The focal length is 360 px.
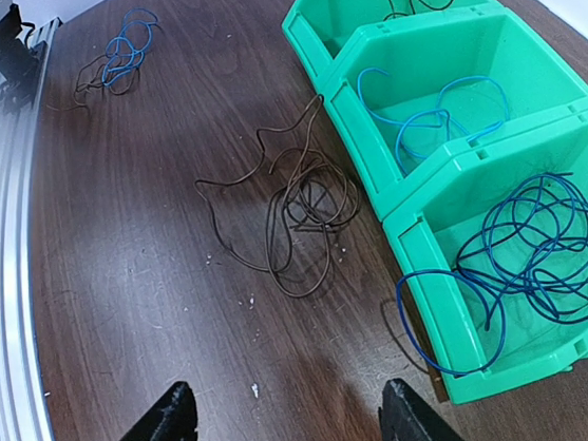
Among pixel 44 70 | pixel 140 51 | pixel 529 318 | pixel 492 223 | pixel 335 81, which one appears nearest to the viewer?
pixel 529 318

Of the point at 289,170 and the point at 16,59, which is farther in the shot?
the point at 16,59

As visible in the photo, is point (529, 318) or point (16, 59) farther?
point (16, 59)

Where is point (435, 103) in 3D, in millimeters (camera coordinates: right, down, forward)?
(126, -102, 290)

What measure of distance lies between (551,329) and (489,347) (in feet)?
0.161

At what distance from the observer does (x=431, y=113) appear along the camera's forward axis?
0.286 meters

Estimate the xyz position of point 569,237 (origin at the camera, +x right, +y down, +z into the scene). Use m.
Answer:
(0.206, 0.015, 0.214)

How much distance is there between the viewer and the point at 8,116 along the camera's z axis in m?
0.420

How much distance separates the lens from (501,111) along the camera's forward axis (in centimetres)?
27.6

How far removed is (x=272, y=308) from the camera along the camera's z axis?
0.776 feet

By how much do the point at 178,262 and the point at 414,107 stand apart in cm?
23.5

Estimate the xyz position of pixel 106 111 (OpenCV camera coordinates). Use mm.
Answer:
(-219, -127, 365)

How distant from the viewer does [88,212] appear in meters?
0.301

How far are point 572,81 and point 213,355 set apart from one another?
31.9 cm

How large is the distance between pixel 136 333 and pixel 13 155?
1.092 ft

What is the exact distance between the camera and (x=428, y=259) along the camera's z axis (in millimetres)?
191

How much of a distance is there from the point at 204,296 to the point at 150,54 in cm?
33.5

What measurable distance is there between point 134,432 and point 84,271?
254 mm

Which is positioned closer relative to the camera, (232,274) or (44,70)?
(232,274)

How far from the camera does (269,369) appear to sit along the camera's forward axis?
0.218 m

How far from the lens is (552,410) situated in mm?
171

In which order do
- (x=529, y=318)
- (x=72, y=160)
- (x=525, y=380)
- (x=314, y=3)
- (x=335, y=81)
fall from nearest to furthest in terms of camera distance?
(x=525, y=380) < (x=529, y=318) < (x=335, y=81) < (x=314, y=3) < (x=72, y=160)

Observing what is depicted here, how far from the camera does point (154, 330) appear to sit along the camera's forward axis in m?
0.240
